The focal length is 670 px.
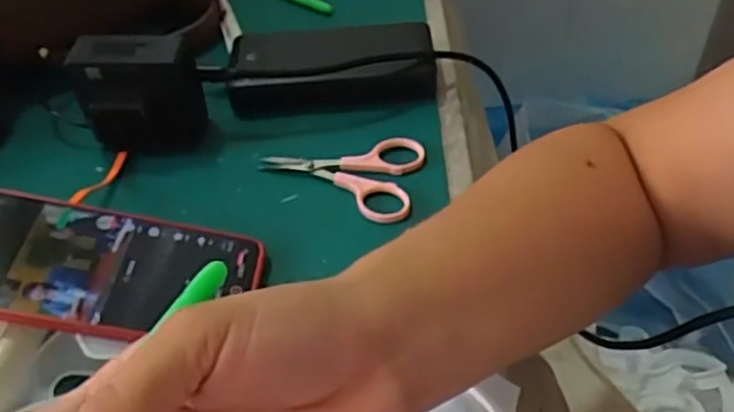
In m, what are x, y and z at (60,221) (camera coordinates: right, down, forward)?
(-0.175, 0.009, 0.392)

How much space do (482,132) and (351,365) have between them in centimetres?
52.4

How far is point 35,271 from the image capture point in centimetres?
36.9

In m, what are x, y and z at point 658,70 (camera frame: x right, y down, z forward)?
(0.580, -0.270, 1.323)

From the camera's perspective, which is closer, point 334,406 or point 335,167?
point 334,406

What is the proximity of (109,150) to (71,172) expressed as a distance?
3.3 centimetres

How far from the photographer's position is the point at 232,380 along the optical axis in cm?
19.3

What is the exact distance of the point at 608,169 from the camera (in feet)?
1.082

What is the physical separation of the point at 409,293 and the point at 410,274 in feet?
0.034

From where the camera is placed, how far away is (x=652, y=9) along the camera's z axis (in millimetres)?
1176

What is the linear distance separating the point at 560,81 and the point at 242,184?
0.925 metres

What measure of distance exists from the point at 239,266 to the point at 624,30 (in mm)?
1007

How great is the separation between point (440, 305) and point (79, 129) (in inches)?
14.40

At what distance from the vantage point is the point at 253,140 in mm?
490

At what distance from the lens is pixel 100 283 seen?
0.374 m

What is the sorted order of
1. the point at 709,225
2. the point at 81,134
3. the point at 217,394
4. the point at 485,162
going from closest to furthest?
1. the point at 217,394
2. the point at 709,225
3. the point at 81,134
4. the point at 485,162

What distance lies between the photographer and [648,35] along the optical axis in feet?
4.035

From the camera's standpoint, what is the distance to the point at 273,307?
20.6cm

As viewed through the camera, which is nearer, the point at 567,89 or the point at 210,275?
the point at 210,275

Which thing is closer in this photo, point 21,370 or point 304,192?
point 21,370

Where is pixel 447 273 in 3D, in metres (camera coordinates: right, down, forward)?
(0.030, 0.025, 0.247)

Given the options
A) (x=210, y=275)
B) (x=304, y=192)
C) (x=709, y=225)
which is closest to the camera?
(x=210, y=275)

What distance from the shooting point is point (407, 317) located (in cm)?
22.6
